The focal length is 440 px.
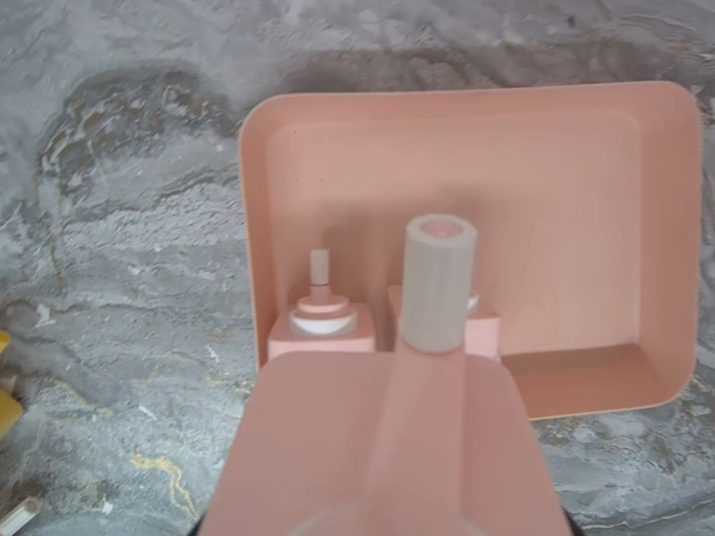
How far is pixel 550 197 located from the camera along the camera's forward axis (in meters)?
0.290

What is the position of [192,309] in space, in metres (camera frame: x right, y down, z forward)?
(-0.104, 0.024, 0.291)

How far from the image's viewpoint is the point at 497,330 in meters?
0.220

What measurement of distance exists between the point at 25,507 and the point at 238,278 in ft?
0.588

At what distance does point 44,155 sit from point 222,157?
0.102m

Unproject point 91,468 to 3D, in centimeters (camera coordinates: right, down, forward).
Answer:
(-17.1, 12.1, 30.1)

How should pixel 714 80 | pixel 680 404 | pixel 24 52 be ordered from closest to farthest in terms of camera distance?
pixel 24 52 < pixel 714 80 < pixel 680 404

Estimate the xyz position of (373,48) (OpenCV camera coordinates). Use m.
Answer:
(0.011, -0.130, 0.274)

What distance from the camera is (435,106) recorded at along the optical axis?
256 mm

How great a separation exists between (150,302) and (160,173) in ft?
0.248

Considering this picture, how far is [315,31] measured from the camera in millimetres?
271

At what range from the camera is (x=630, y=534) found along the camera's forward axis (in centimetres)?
33.2

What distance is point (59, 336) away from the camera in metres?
0.289

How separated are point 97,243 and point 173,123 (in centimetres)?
8.4

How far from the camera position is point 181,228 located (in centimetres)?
28.3

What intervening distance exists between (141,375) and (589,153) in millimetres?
327

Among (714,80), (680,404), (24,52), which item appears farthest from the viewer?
(680,404)

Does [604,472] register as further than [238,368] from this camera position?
Yes

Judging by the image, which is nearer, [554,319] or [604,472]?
[554,319]

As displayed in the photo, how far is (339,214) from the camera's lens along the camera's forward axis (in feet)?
0.934

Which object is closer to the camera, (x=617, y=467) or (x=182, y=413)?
(x=182, y=413)

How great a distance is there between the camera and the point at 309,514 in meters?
0.063

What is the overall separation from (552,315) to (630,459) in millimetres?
127
